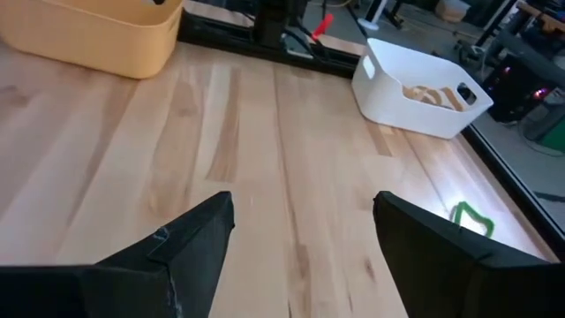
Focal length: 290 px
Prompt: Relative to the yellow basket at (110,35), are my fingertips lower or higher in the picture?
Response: The fingertips are lower in the picture.

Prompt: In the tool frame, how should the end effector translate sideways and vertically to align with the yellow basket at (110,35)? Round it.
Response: Aligning the claw with the yellow basket at (110,35) in the end effector's frame takes 20 cm to the left and 7 cm up.

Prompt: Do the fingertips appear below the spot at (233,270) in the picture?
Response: No.

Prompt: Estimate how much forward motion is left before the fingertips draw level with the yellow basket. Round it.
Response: The gripper's remaining advance to be level with the yellow basket is 25 cm.

